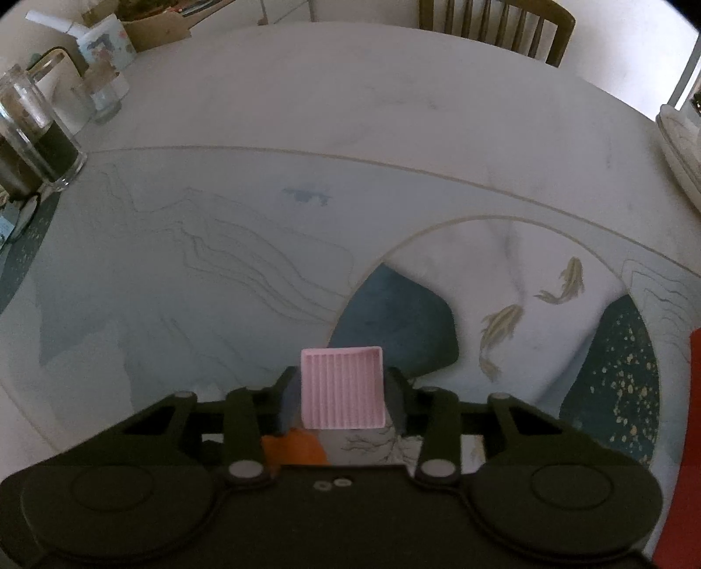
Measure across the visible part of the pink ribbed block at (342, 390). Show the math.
Actual size ≈ 3.6 cm
Opposite edges: (341, 348), (343, 428)
Apparent size = √((343 − 341)² + (428 − 348)²) = 80 px
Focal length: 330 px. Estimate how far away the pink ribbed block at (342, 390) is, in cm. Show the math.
Depth = focal length × actual size ÷ apparent size = 330 × 3.6 ÷ 80 = 14.8 cm
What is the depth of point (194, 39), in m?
0.40
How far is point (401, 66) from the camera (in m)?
0.29
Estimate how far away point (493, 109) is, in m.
0.26
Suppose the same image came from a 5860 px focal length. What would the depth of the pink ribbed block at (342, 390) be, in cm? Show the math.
Depth = focal length × actual size ÷ apparent size = 5860 × 3.6 ÷ 80 = 263.7 cm
